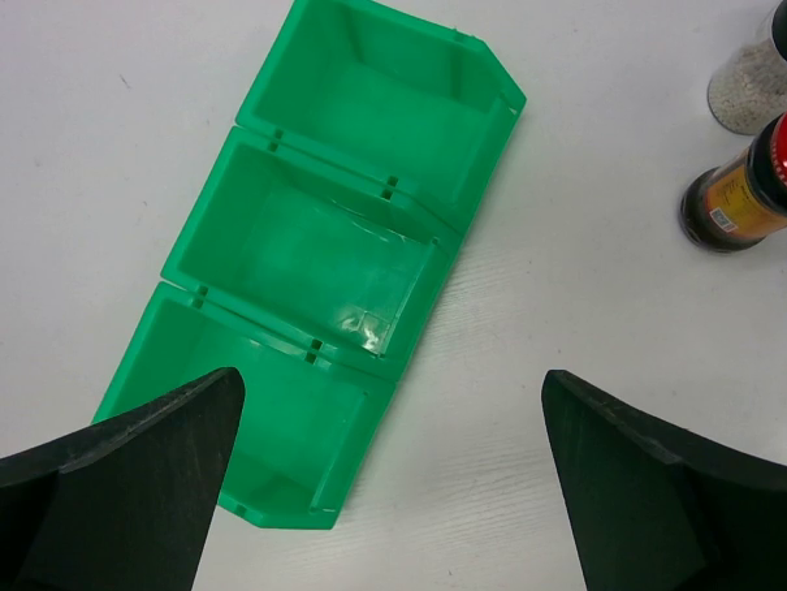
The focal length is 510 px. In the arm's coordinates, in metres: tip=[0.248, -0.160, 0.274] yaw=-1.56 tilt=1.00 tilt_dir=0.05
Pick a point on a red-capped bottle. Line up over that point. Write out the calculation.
Red-capped bottle: at (768, 182)
Spot straight below the gripper: (422, 379)
Gap right in the image ≈ 0.199 m
Gap up in the image ≈ 0.112 m
Image right, in the arm's axes = (cos(yaw), sin(yaw)) = (cos(-1.56), sin(-1.56)) = (0.011, -1.000)
Image up, in the arm's axes = (-sin(yaw), cos(yaw)) = (1.000, 0.011)
Move = gap right · image right + gap up · image up = 0.199 · (0.011, -1.000) + 0.112 · (1.000, 0.011) = (0.114, -0.198) m
Target = tip + move = (0.248, -0.160) + (0.114, -0.198) = (0.362, -0.358) m
Distance to move = √(0.114² + (-0.198)²) = 0.228 m
Lined up before moving (within 0.02 m)? 0.228 ≥ 0.02, so no
